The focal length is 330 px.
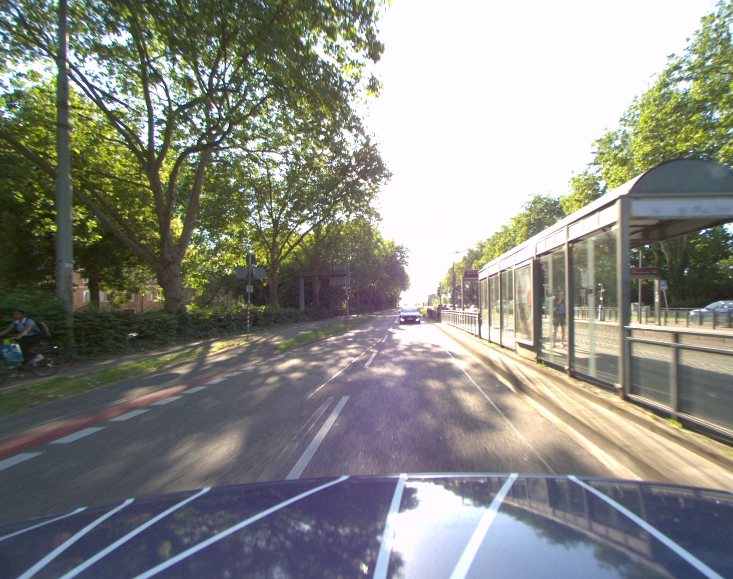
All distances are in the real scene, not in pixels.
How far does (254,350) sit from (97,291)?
18.5 metres

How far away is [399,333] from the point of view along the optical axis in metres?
19.1

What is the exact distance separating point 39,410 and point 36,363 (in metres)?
2.51

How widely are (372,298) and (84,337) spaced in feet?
231

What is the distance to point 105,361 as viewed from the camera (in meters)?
11.1

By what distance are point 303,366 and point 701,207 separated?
355 inches

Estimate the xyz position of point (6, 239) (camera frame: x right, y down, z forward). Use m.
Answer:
(-18.94, -2.56, 20.06)

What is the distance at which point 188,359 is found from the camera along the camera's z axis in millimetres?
10965

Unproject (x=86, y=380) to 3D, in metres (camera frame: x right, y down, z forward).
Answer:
(-6.39, 2.13, 8.28)

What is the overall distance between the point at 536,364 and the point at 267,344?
37.5 ft

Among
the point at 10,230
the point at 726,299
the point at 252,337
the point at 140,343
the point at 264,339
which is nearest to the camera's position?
the point at 140,343

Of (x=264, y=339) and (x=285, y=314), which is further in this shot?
(x=285, y=314)

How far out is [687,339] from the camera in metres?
11.8

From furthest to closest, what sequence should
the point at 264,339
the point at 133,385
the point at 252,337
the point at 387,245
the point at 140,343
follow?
the point at 387,245 > the point at 252,337 > the point at 264,339 > the point at 140,343 > the point at 133,385

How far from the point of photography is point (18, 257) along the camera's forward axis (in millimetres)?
22225

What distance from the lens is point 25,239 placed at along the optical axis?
20.7 m

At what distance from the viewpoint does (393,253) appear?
55242 millimetres

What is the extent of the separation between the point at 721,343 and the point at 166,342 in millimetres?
20731

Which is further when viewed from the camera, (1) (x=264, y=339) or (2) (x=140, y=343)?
(1) (x=264, y=339)

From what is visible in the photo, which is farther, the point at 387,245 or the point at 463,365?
the point at 387,245

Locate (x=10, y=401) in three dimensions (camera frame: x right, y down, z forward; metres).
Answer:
(-6.56, 2.11, 6.81)

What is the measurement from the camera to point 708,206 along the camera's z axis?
11.9ft

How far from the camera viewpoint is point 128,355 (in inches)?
467
